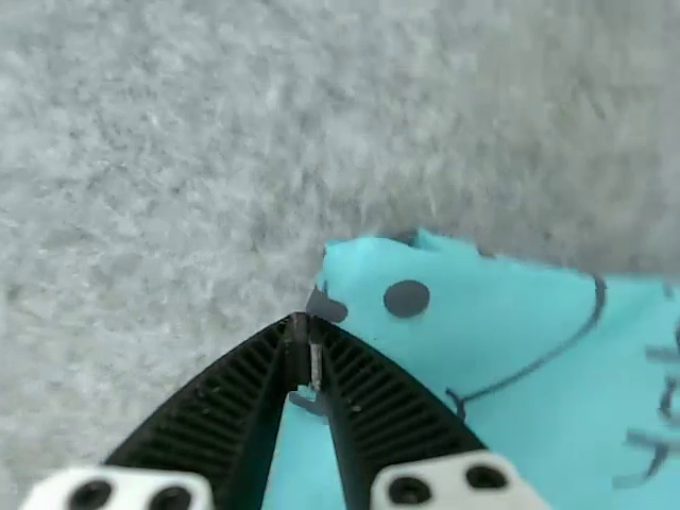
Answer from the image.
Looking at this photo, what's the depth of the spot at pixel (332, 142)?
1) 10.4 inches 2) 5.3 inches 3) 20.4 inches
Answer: 2) 5.3 inches
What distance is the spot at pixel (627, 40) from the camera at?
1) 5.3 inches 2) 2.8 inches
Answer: 1) 5.3 inches
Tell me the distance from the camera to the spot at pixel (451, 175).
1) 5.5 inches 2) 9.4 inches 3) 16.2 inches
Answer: 1) 5.5 inches
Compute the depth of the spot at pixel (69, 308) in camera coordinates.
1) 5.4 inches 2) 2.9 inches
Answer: 1) 5.4 inches
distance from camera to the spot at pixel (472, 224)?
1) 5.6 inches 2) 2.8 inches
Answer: 1) 5.6 inches
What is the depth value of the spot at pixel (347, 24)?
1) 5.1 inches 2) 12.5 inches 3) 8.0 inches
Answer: 1) 5.1 inches
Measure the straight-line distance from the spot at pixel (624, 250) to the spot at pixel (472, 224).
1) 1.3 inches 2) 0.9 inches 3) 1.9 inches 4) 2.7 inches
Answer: 3) 1.9 inches
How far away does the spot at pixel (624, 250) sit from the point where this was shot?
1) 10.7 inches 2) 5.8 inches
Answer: 2) 5.8 inches
